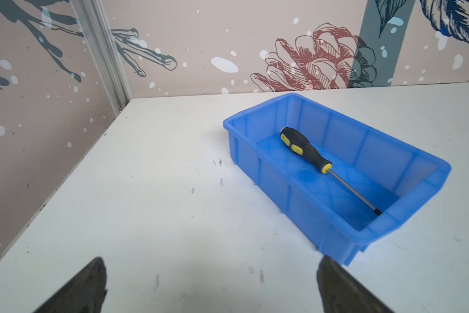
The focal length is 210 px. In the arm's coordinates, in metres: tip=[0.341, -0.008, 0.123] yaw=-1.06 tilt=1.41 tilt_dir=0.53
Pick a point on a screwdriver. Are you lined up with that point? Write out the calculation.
Screwdriver: pixel (291, 137)
Where the gripper would land, going straight down: below the image
Gap right in the image ≈ 0.109 m
Gap up in the image ≈ 0.200 m
Image right, in the arm's axes = (cos(yaw), sin(yaw)) = (cos(-1.06), sin(-1.06)) = (0.489, -0.872)
Image up, in the arm's axes = (-sin(yaw), cos(yaw)) = (0.872, 0.489)
Move = gap right * image right + gap up * image up = 0.109 * (0.489, -0.872) + 0.200 * (0.872, 0.489) = (0.228, 0.003) m
Goal = tip + move = (0.341, -0.008) + (0.228, 0.003) = (0.569, -0.005) m
Length of the move = sqrt(0.228^2 + 0.003^2) = 0.228 m
Lined up (within 0.02 m)? 0.228 >= 0.02, so no
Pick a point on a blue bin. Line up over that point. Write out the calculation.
Blue bin: pixel (396, 174)
Where the gripper would land, going straight down: below the image
Gap right in the image ≈ 0.196 m
Gap up in the image ≈ 0.121 m
Image right, in the arm's axes = (cos(yaw), sin(yaw)) = (cos(-1.06), sin(-1.06)) = (0.489, -0.872)
Image up, in the arm's axes = (-sin(yaw), cos(yaw)) = (0.872, 0.489)
Move = gap right * image right + gap up * image up = 0.196 * (0.489, -0.872) + 0.121 * (0.872, 0.489) = (0.201, -0.112) m
Goal = tip + move = (0.341, -0.008) + (0.201, -0.112) = (0.542, -0.120) m
Length of the move = sqrt(0.201^2 + (-0.112)^2) = 0.230 m
Lined up already (within 0.02 m)? 0.230 >= 0.02, so no
